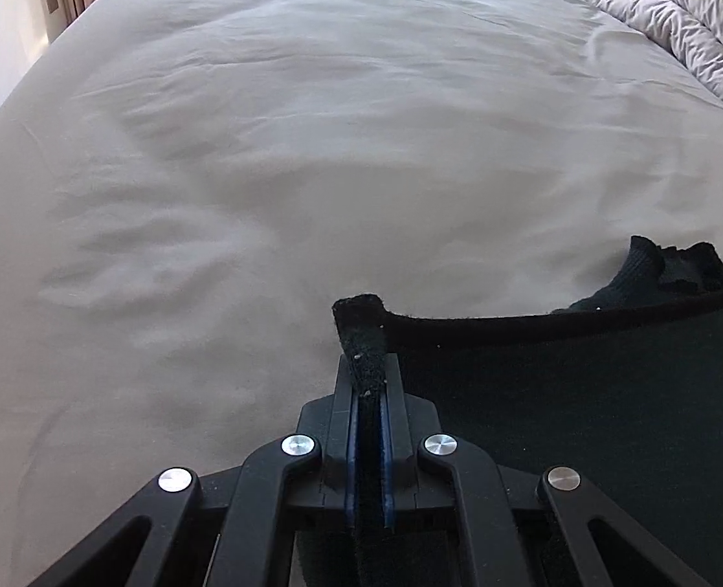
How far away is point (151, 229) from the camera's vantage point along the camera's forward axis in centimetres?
18.1

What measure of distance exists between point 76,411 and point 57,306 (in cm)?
5.3

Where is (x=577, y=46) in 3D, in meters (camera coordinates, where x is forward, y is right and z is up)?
(0.469, 0.334, 0.377)

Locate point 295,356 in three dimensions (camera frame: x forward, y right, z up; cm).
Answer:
(16.2, -2.7, -2.6)

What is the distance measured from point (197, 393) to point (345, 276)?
0.084 m

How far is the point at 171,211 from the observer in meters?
0.188

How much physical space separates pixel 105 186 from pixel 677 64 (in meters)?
1.048

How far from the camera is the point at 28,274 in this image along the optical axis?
15.6 cm

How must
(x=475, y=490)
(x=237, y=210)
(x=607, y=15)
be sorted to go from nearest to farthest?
(x=475, y=490) < (x=237, y=210) < (x=607, y=15)

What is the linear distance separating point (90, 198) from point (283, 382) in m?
0.152

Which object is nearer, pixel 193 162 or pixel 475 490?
pixel 475 490

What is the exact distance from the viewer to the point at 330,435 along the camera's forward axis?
3.22 inches

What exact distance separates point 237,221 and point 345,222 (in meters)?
0.055

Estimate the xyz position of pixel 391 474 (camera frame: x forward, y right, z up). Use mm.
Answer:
(71, 6, -35)

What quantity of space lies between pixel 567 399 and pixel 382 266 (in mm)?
107

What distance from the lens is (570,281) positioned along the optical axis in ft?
0.700

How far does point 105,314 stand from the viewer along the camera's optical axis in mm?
154

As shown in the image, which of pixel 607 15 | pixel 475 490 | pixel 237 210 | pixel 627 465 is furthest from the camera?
pixel 607 15

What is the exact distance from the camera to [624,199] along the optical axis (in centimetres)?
27.5

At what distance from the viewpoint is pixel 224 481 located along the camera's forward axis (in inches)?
2.72

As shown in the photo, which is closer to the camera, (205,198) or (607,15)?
(205,198)

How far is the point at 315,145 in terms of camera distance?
0.228 metres

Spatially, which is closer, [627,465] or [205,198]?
[627,465]
